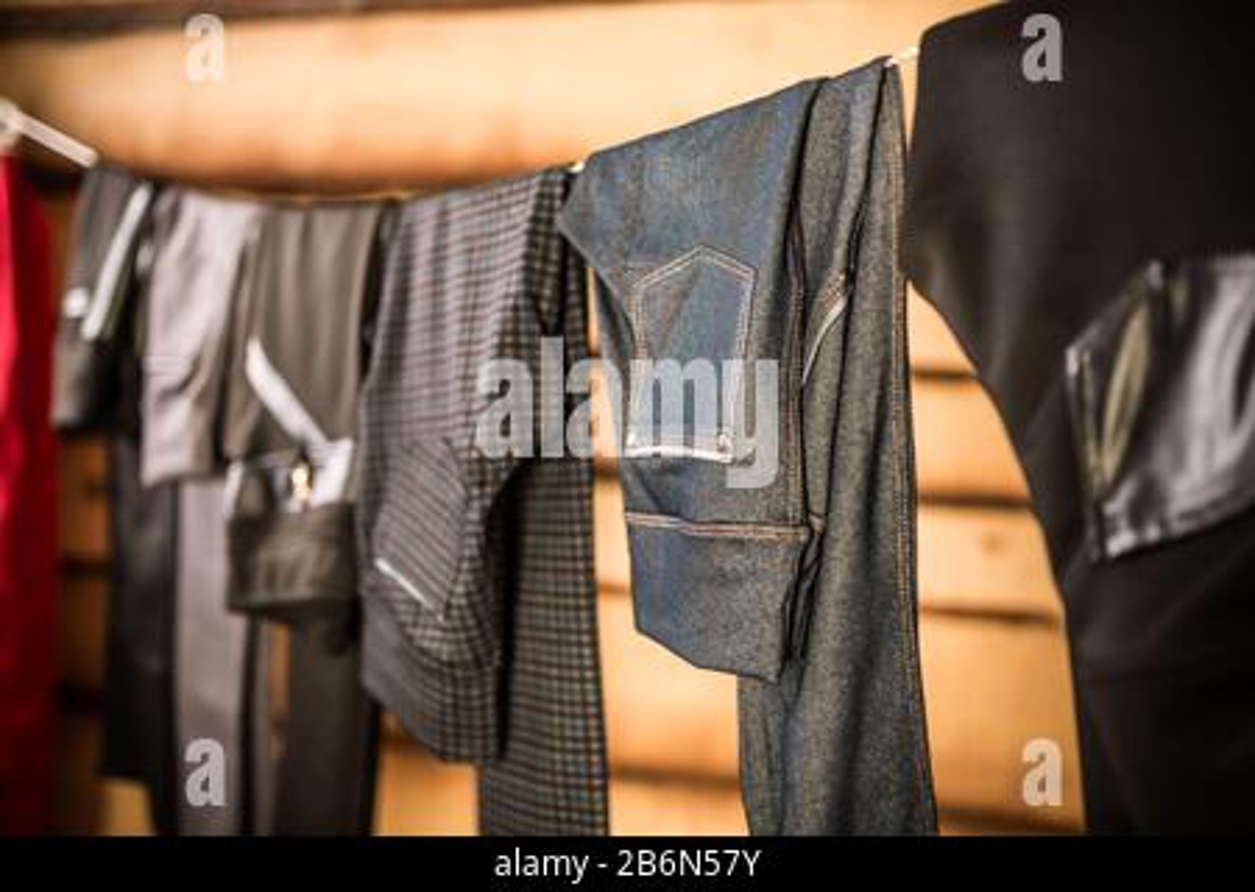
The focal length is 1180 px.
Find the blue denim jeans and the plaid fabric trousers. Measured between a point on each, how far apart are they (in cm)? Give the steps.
Blue denim jeans: pixel (773, 436), depth ~ 85.3 cm
Plaid fabric trousers: pixel (481, 517), depth ~ 99.2 cm
Difference in the image plane ~ 23.9 cm
Depth difference = 99.2 - 85.3 = 13.9 cm
Total distance = sqrt(difference in the image plane**2 + depth difference**2) = sqrt(23.9**2 + 13.9**2) = 27.6 cm
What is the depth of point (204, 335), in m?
1.168
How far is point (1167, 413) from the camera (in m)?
0.698
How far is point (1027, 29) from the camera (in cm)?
76.1
